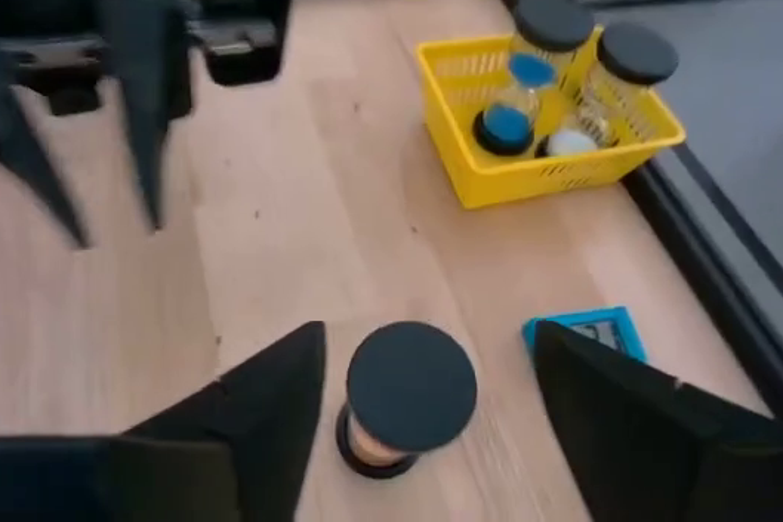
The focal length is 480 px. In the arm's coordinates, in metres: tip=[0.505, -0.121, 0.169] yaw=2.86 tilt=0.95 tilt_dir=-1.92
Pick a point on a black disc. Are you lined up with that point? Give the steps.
Black disc: pixel (412, 374)
Where the gripper would land if lowered vertically: (399, 414)
Offset right in the image ~ 0.004 m
Offset up in the image ~ 0.014 m
Image right, in the arm's axes = (cos(yaw), sin(yaw)) = (cos(2.86), sin(2.86)) = (-0.961, 0.278)
Image up, in the arm's axes = (-sin(yaw), cos(yaw)) = (-0.278, -0.961)
Move = offset right * image right + offset up * image up = 0.004 * (-0.961, 0.278) + 0.014 * (-0.278, -0.961) = (-0.008, -0.012) m
New position = tip + move = (0.505, -0.121) + (-0.008, -0.012) = (0.497, -0.133) m
Distance to move = sqrt((-0.008)**2 + (-0.012)**2) = 0.014 m
Lined up (within 0.02 m)? 0.014 < 0.02, so yes
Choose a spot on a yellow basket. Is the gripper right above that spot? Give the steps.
Yellow basket: pixel (464, 70)
Where the gripper would land if lowered vertically: (399, 414)
Offset right in the image ~ 0.053 m
Offset up in the image ~ 0.248 m
Image right, in the arm's axes = (cos(yaw), sin(yaw)) = (cos(2.86), sin(2.86)) = (-0.961, 0.278)
Image up, in the arm's axes = (-sin(yaw), cos(yaw)) = (-0.278, -0.961)
Move = offset right * image right + offset up * image up = 0.053 * (-0.961, 0.278) + 0.248 * (-0.278, -0.961) = (-0.120, -0.224) m
New position = tip + move = (0.505, -0.121) + (-0.120, -0.224) = (0.385, -0.345) m
Distance to move = sqrt((-0.120)**2 + (-0.224)**2) = 0.254 m
Lined up (within 0.02 m)? 0.254 >= 0.02, so no
